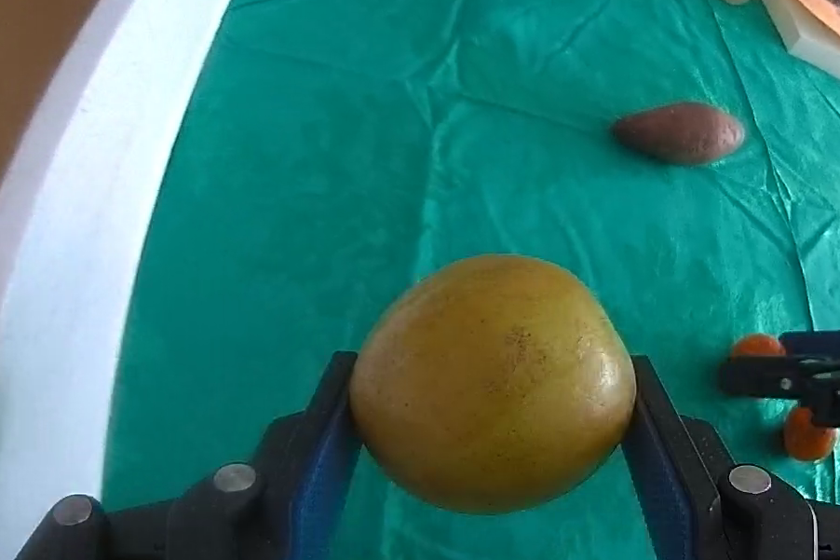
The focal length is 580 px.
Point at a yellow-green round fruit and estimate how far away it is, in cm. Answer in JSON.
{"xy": [493, 386], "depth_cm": 8.8}
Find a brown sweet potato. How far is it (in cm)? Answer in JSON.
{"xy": [684, 134], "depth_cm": 31.8}
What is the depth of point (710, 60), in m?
0.432
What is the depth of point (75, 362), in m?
0.145
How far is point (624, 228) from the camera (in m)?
0.302
